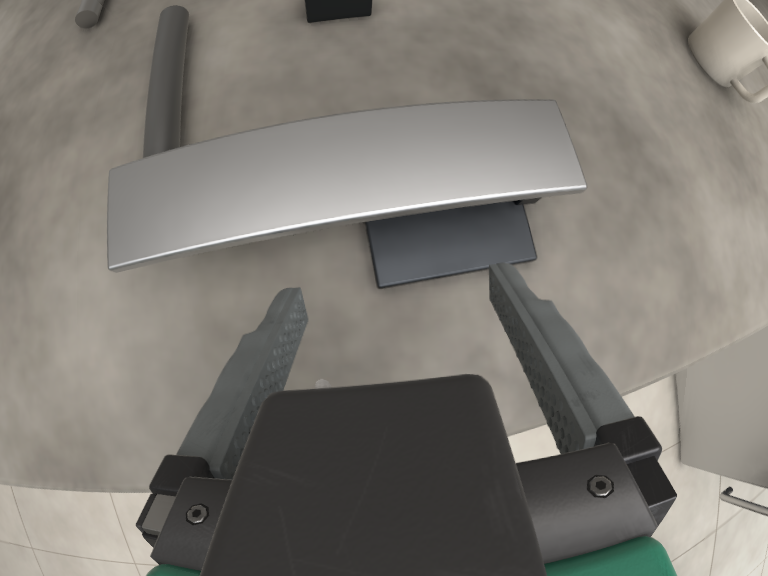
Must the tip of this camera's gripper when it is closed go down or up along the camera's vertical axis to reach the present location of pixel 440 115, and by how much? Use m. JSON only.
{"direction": "up", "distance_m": 0.078}

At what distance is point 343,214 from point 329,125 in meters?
0.041

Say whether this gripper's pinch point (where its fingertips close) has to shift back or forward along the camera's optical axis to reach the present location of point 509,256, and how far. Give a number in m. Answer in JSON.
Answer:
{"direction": "forward", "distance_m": 0.055}

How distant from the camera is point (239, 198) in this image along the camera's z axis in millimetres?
148

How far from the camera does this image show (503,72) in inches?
9.96

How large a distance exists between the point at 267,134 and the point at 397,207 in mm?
64

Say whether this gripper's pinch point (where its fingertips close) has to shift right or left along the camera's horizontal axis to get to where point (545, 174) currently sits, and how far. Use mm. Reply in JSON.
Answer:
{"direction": "right", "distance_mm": 67}

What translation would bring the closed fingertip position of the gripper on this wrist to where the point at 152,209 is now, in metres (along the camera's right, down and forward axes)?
(-0.104, -0.036, -0.024)

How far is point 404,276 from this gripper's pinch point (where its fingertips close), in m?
0.050

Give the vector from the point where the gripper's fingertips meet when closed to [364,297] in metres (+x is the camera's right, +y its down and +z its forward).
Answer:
(-0.016, 0.003, 0.054)

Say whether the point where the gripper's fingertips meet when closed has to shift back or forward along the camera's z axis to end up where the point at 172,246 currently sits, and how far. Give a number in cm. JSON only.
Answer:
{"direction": "back", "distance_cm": 2.6}

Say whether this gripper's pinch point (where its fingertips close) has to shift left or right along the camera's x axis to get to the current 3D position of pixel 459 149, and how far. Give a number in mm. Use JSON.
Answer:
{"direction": "right", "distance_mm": 27}

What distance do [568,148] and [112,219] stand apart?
0.692ft

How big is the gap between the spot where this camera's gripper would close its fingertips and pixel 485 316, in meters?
0.081

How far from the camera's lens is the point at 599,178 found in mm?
247

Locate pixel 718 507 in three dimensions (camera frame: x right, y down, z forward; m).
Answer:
(1.548, 1.016, 1.131)

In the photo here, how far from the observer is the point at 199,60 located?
237 millimetres

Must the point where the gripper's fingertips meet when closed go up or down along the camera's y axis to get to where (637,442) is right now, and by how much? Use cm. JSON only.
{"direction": "down", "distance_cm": 3.0}

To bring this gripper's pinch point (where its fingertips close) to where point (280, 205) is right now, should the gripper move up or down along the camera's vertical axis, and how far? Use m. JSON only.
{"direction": "up", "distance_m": 0.035}

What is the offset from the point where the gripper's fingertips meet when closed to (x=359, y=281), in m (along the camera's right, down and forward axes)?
(-0.019, -0.006, 0.055)
